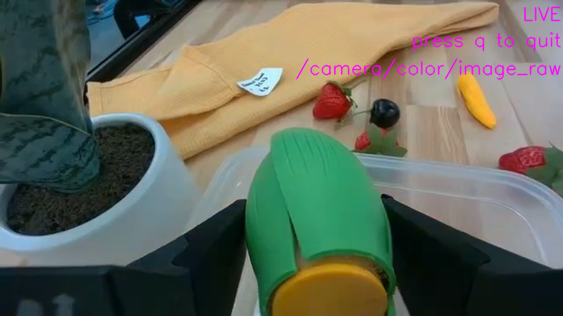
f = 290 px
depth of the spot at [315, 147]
95 millimeters
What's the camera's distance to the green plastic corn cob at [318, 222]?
75 millimeters
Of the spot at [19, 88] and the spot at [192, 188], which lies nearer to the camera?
The spot at [19, 88]
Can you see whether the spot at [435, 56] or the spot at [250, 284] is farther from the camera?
The spot at [435, 56]
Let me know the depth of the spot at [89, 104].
316 millimeters
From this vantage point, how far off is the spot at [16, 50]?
93 millimeters
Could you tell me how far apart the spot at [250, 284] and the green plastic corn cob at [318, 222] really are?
118 millimeters
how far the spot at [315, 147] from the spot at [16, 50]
103 millimeters
